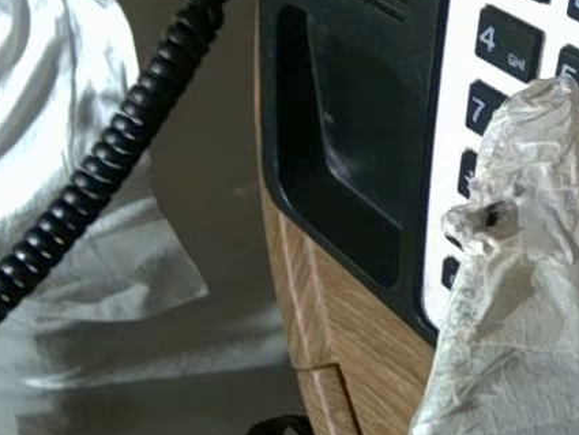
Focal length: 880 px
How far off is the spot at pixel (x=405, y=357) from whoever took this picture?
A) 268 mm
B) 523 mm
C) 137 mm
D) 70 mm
A) 268 mm

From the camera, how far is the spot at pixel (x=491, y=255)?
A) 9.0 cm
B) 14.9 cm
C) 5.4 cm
A) 9.0 cm

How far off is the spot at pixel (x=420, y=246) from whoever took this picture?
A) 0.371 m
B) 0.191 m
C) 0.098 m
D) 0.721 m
B) 0.191 m

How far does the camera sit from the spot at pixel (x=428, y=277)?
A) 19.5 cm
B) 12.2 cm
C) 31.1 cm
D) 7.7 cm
A) 19.5 cm

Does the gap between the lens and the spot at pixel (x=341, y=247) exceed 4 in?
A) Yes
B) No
A) Yes

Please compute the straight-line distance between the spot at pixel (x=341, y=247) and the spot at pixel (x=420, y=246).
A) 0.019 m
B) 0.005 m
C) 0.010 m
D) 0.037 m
D) 0.037 m

